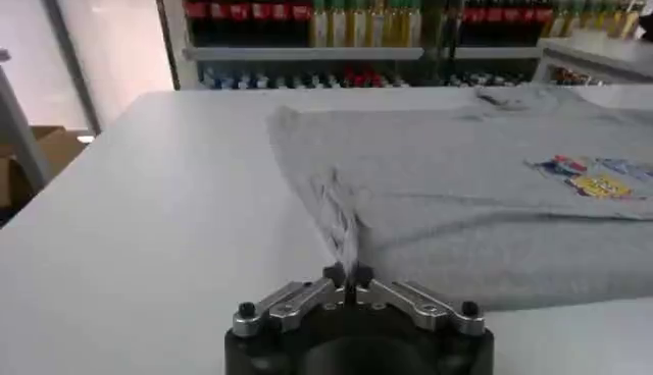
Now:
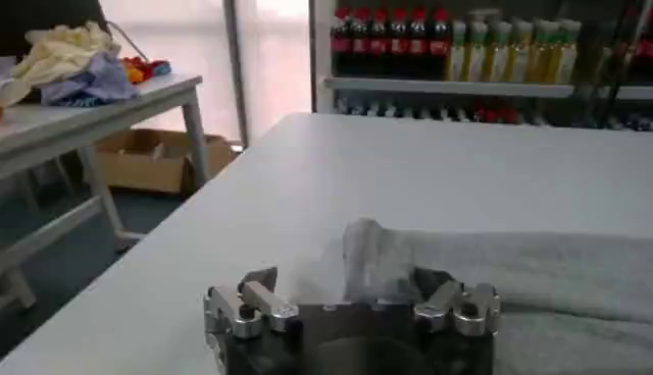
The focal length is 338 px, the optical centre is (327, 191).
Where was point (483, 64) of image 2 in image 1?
[345, 29]
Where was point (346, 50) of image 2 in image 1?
[203, 16]
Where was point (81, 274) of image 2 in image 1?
out of view
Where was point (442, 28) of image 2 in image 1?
out of view
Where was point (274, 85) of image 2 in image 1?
[121, 59]
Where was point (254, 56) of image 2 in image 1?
[86, 24]
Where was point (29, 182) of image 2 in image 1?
out of view
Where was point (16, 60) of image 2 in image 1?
out of view
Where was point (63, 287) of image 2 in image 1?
out of view
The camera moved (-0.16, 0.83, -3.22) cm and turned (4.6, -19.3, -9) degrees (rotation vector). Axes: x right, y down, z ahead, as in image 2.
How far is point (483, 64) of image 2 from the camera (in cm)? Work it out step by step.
In image 1: (345, 29)
Lens distortion: small
With the camera's turn undone = (345, 29) rotated by (-4.6, 19.3, 9) degrees = (488, 63)
Shift in x = 488 − 483 = 5 px, too small to triangulate
Estimated depth ≈ 120.9 cm
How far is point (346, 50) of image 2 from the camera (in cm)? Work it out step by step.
In image 1: (203, 16)
Lens distortion: small
With the camera's turn undone = (203, 16) rotated by (-4.6, 19.3, 9) degrees = (348, 49)
Shift in x = 348 − 346 = 2 px, too small to triangulate
Estimated depth ≈ 128.2 cm
